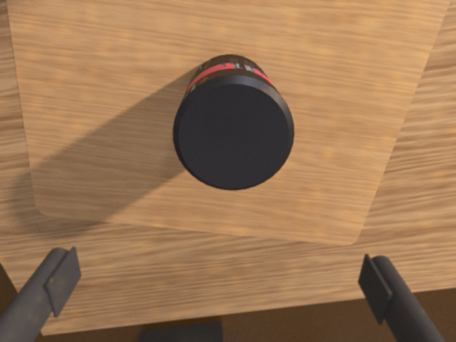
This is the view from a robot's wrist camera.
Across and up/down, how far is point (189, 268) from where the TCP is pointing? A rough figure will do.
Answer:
You'd go 2 inches left and 8 inches down.
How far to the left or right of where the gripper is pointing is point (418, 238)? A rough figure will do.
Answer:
9 inches right, roughly.
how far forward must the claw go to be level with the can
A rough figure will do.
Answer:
About 4 inches, forward only.
